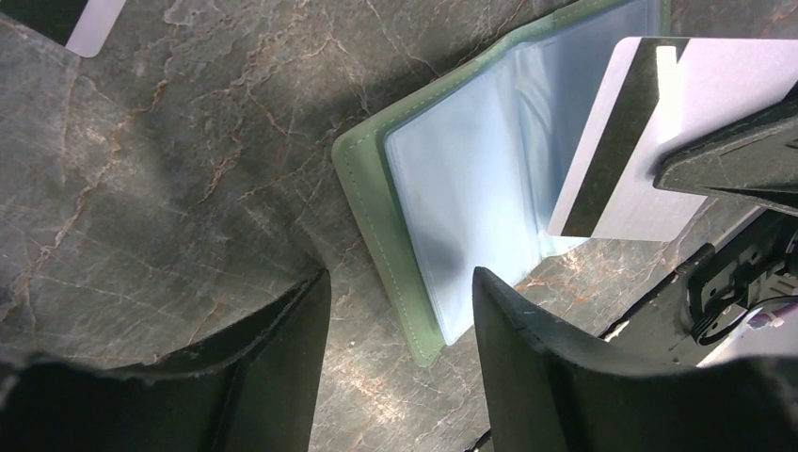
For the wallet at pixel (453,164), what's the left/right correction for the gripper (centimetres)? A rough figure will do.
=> right 2 cm
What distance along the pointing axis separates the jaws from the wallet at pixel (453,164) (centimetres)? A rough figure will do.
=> 2 cm
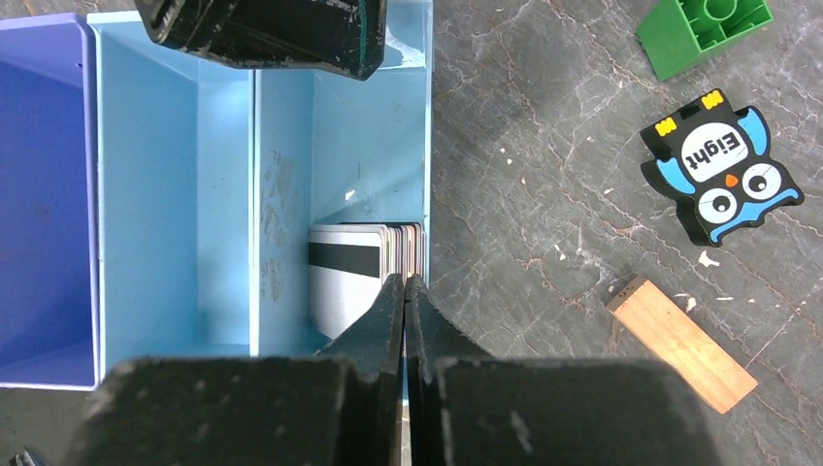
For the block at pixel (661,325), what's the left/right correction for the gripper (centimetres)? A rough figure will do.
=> right 13 cm
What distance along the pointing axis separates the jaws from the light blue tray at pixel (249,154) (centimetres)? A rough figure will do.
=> 6 cm
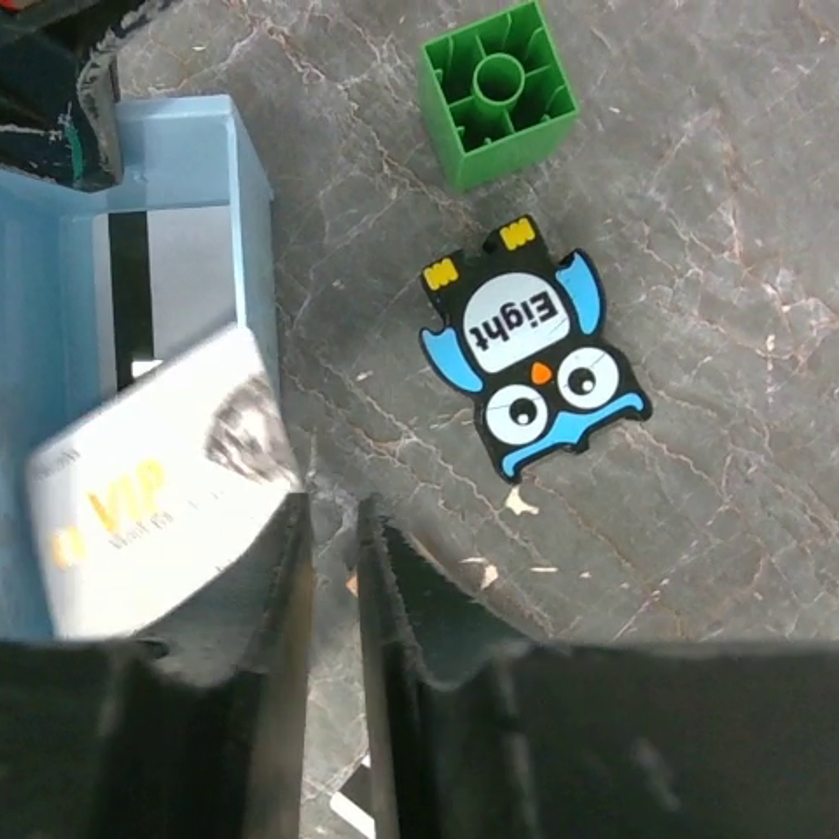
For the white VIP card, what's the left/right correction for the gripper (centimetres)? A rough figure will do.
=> left 4 cm
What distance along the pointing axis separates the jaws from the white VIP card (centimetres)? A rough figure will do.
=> 3 cm
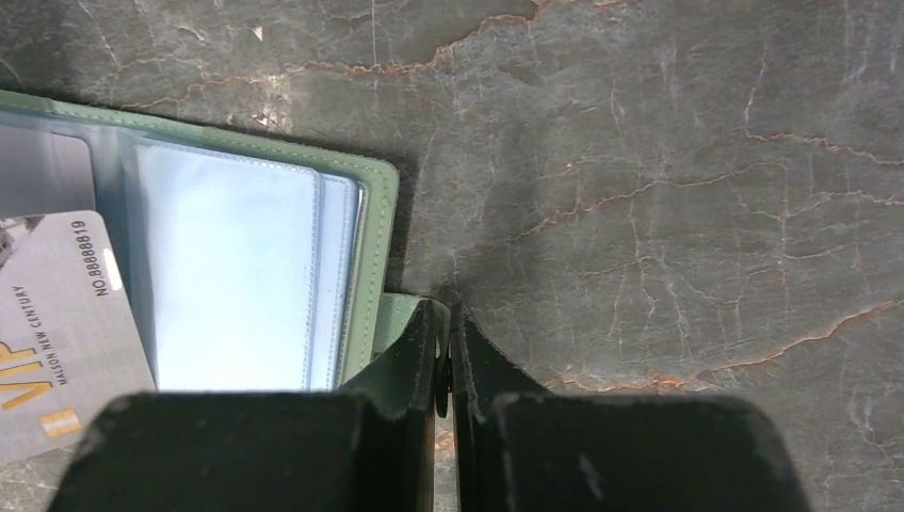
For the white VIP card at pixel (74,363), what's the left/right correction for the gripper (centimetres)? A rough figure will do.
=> left 11 cm
